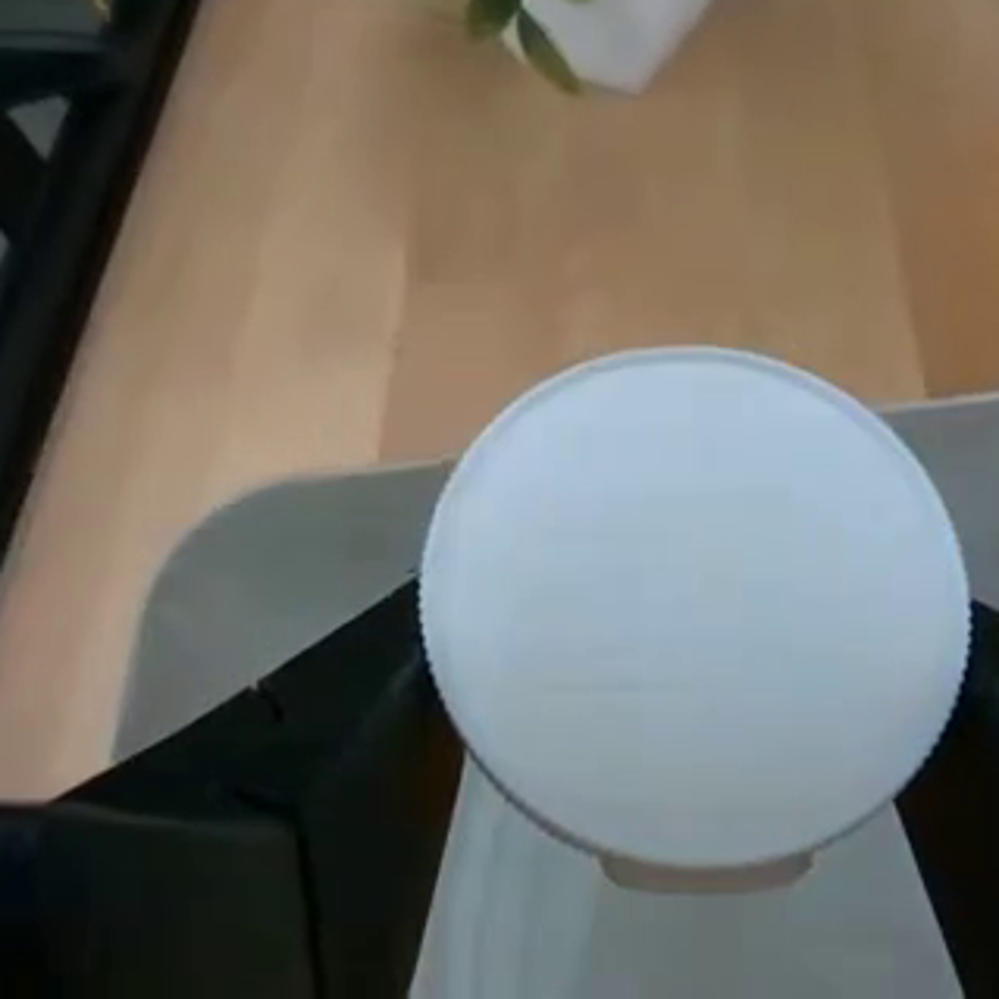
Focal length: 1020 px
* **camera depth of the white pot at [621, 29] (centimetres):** 29.1
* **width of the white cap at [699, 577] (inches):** 1.7
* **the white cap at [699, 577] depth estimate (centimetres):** 8.2
